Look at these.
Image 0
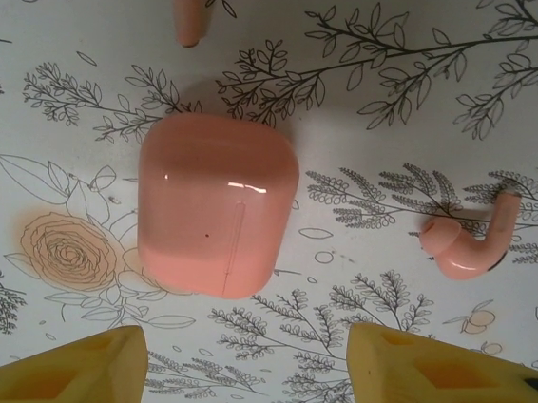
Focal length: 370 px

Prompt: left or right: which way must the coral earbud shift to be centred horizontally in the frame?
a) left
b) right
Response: a

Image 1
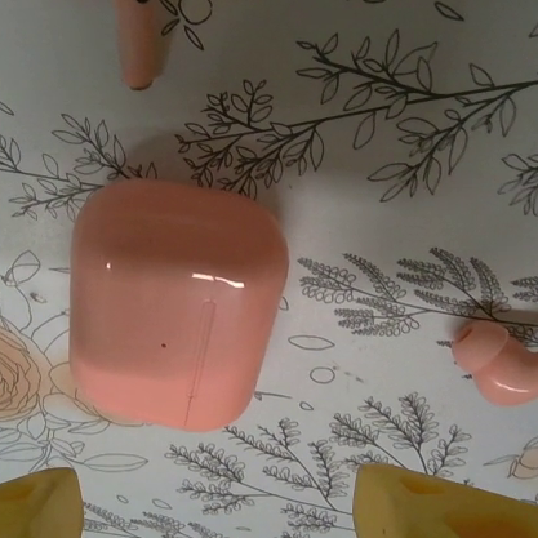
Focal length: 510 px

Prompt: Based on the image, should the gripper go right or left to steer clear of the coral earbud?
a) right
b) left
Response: b

